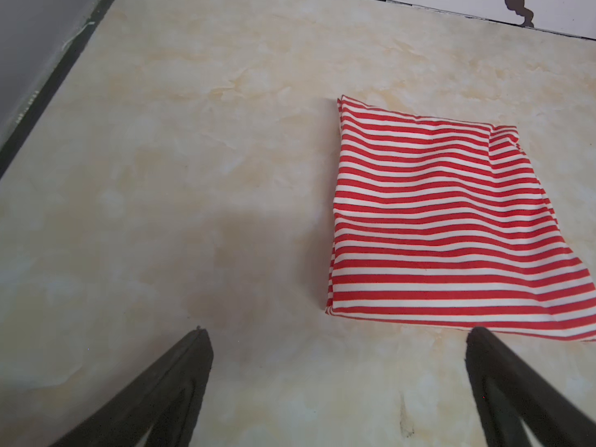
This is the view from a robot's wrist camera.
Would you say the striped cloth seen at (452, 253) is left or right of the gripper? Reply in plain English.

Right, that's it.

What is the forward (approach-axis) distance from the jaw tips to the striped cloth seen at (452, 253)? Reply in plain English.

Around 111 mm to go.

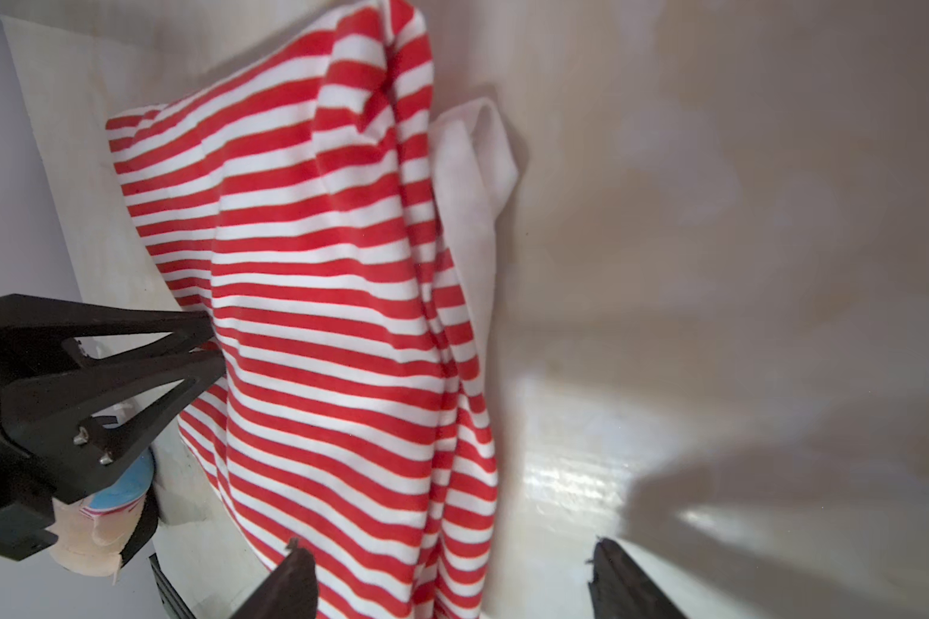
Would you say the striped cloth seen at (276, 179) is left or right of the gripper? Reply in plain English.

Left, that's it.

What is the forward (approach-axis) distance from the jaw tips to the striped cloth seen at (276, 179)? Reply in plain English.

Around 75 mm to go.

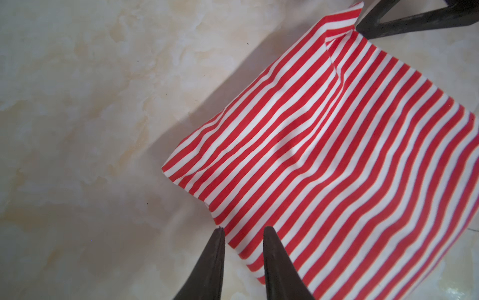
Would you say the striped cloth seen at (338, 155) is left or right of the gripper? Reply in plain English.

Right, that's it.

What is the forward (approach-axis) distance from the jaw tips to the striped cloth seen at (338, 155)? Reply in plain English.

Around 58 mm to go.

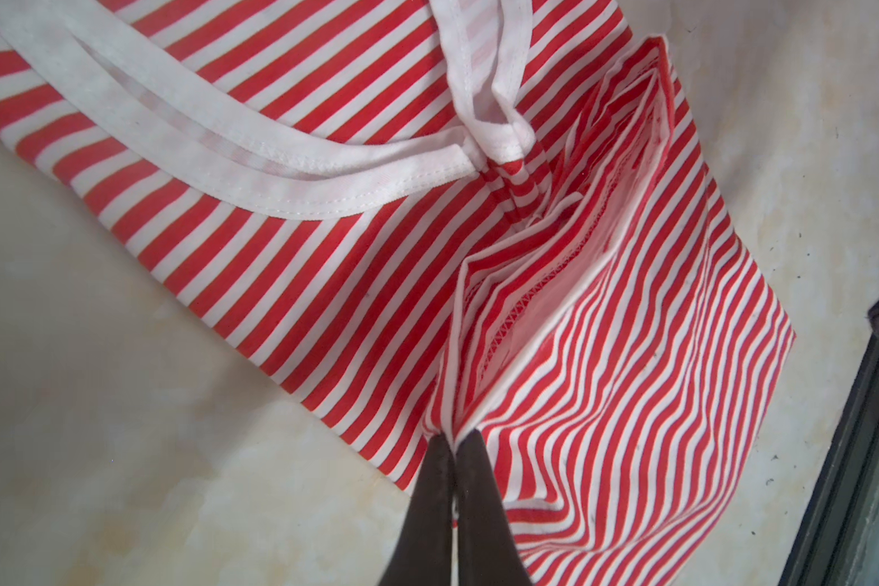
Would you say the striped cloth seen at (588, 231) is left or right of the gripper? Reply in plain English.

Right, that's it.

What is the forward (approach-axis) distance from the jaw tips to the striped cloth seen at (588, 231)? Reply in plain English.

Around 62 mm to go.

